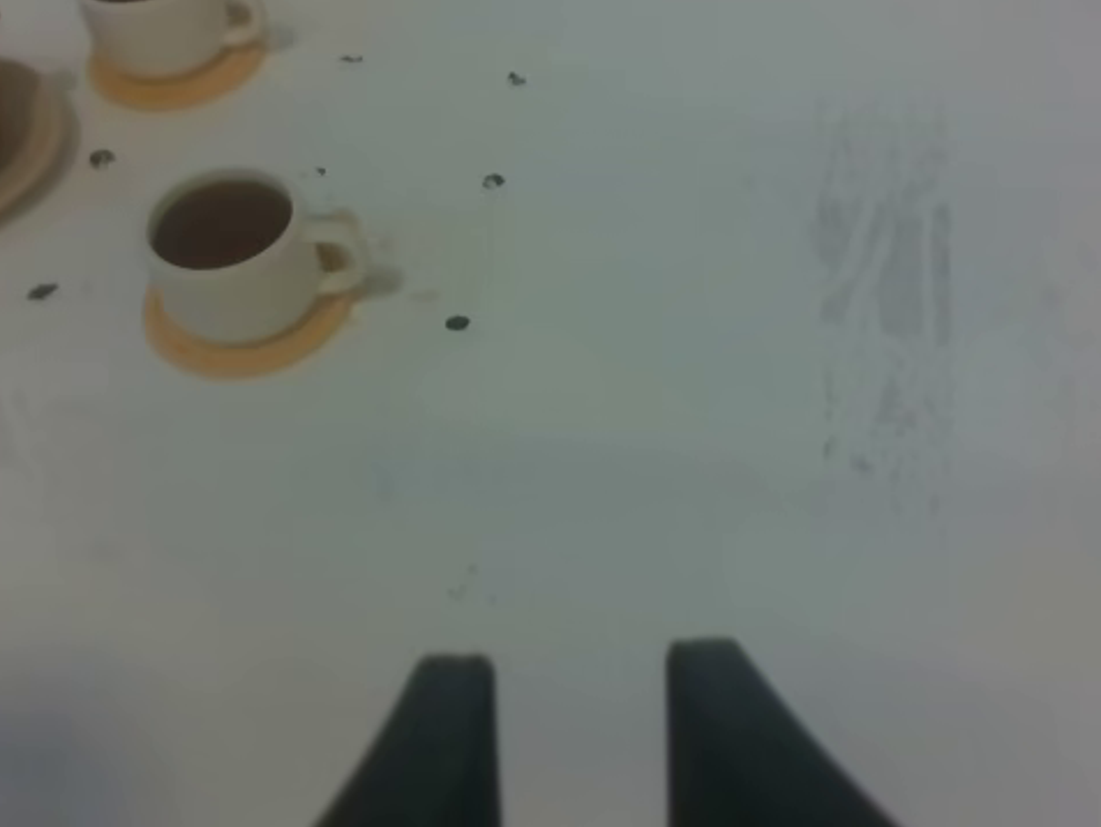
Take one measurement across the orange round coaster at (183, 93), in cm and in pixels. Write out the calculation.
Physical size ~ 6.5 cm
Edge pixels: (94, 84), (253, 75)
Size in the image = sqrt((253 - 94)**2 + (84 - 75)**2) = 159 px
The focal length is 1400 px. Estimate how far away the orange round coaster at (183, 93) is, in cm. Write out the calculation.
Distance from the camera = focal length * physical size / size in the image = 1400 * 6.5 / 159 = 57.2 cm
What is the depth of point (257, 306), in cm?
46.0
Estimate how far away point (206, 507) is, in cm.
43.9
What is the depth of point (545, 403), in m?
0.454
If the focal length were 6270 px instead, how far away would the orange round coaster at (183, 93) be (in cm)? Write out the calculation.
Distance from the camera = focal length * physical size / size in the image = 6270 * 6.5 / 159 = 256.3 cm
